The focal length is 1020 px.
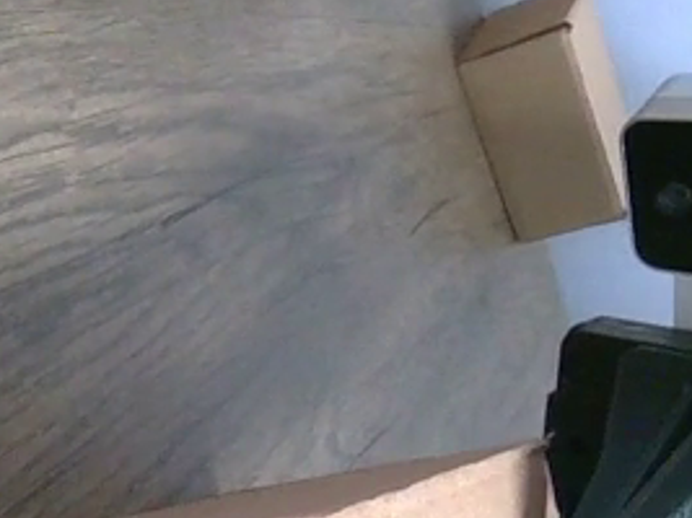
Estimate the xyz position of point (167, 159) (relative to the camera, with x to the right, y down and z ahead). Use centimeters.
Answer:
(-5.1, -2.8, 29.1)

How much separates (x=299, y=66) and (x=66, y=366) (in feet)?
0.64

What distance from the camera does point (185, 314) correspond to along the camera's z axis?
28.0 centimetres

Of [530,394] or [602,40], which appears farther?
[602,40]

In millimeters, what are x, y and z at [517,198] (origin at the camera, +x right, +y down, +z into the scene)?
(95, -33, 601)

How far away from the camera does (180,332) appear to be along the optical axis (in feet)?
0.90

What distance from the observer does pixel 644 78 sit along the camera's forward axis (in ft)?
2.30

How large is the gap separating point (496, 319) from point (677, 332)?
0.27 m

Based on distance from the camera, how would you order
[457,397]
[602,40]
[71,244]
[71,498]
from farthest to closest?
[602,40]
[457,397]
[71,244]
[71,498]

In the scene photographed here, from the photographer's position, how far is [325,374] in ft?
1.15

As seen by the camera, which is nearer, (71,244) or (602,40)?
(71,244)

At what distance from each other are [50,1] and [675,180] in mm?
157

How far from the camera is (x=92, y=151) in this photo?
10.21 inches

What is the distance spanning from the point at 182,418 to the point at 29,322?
0.195 ft

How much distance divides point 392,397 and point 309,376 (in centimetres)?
6.7

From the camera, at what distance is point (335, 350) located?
361 mm

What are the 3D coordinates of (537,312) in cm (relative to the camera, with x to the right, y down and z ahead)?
(11.2, 3.3, 62.3)

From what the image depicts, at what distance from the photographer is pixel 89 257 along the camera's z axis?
0.25 meters

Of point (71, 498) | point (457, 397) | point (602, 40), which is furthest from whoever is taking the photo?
point (602, 40)

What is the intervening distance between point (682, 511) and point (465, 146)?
0.37 meters

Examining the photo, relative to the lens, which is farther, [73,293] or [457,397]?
[457,397]

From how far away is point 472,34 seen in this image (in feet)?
2.05

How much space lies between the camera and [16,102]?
23.7 cm
